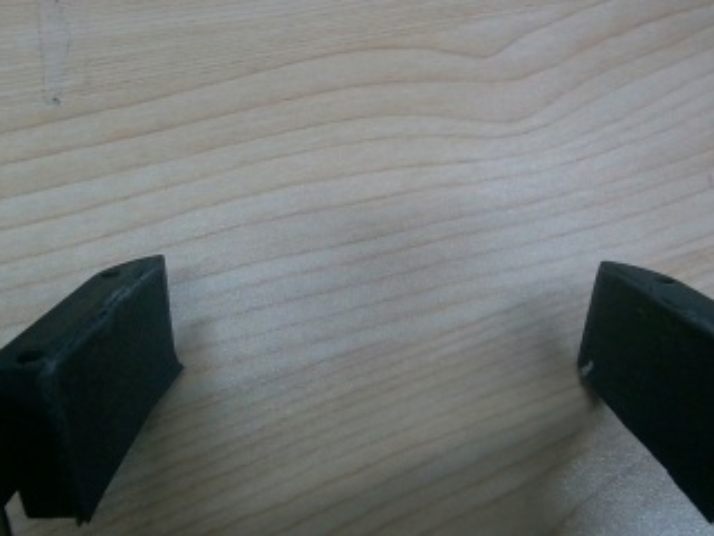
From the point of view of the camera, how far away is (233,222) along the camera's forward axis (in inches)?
4.47

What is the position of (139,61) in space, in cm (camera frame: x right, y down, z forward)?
(-6.2, -5.9, 13.5)

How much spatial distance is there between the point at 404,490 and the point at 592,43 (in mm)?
136

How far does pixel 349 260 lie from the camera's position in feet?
0.363

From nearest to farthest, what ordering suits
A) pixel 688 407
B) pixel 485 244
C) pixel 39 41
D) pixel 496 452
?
1. pixel 688 407
2. pixel 496 452
3. pixel 485 244
4. pixel 39 41

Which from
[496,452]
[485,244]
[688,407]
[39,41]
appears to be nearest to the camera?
[688,407]

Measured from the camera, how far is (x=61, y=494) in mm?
62

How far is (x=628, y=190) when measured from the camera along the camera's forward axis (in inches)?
4.87

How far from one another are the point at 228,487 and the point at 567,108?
4.96 inches

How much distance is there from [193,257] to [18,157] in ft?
0.184

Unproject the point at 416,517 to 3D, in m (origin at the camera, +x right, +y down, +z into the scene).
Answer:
(0.011, 0.046, 0.089)

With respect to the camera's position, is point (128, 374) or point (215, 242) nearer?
point (128, 374)

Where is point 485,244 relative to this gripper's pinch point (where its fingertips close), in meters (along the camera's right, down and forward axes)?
(0.026, -0.013, 0.001)

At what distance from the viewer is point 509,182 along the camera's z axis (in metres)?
0.123

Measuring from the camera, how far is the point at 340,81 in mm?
135

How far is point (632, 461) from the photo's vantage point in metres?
0.095

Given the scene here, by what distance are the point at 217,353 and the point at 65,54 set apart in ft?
0.338

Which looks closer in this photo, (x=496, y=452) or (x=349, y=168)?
(x=496, y=452)

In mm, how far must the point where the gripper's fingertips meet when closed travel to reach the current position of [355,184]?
29

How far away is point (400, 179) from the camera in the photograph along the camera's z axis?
0.121 meters

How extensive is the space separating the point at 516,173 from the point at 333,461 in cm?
8.2

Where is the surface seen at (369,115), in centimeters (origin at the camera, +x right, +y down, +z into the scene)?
(0.3, -4.1, 13.0)

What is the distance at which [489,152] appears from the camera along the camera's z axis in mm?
127

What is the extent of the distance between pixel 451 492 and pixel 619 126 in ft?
0.342

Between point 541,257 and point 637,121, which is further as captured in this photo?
point 637,121

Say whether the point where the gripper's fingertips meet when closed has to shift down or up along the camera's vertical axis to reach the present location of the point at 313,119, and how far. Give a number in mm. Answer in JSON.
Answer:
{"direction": "up", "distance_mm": 47}

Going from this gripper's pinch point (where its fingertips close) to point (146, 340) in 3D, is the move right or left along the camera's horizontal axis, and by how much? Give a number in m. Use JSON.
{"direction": "left", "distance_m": 0.038}
